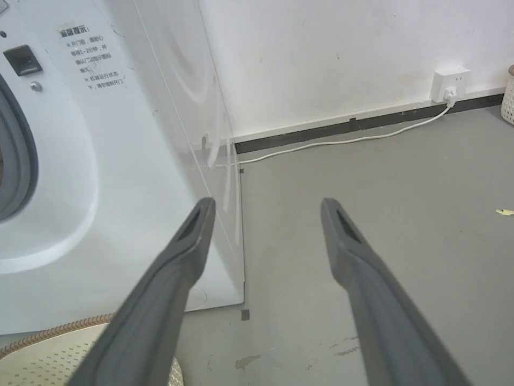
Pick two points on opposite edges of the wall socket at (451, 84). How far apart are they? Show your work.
Real size ~ 10.3 cm
Edges: (433, 80), (465, 88)
Size in pixels = sqrt((465 - 433)**2 + (88 - 80)**2) = 33 px
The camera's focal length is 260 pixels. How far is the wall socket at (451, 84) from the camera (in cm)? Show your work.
Distance from the camera = focal length * real size / size in pixels = 260 * 10.3 / 33 = 81.2 cm
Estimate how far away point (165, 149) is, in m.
0.26
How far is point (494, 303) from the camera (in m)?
0.44
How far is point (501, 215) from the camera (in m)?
0.56
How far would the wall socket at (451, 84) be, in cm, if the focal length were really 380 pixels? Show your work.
Distance from the camera = focal length * real size / size in pixels = 380 * 10.3 / 33 = 118.6 cm
